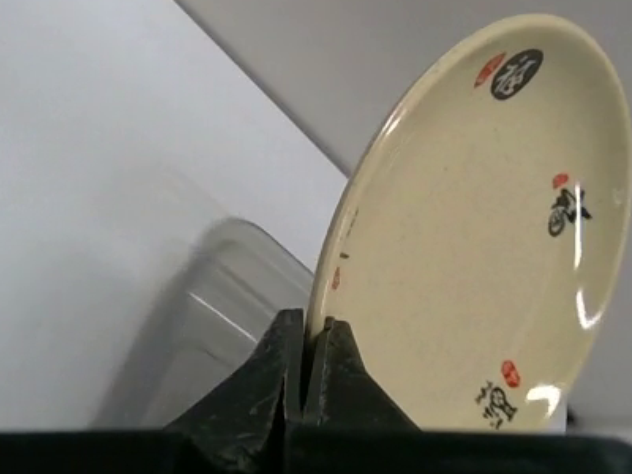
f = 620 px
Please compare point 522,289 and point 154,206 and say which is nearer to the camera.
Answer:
point 522,289
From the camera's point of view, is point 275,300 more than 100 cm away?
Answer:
no
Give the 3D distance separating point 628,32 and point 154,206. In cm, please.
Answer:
39.7
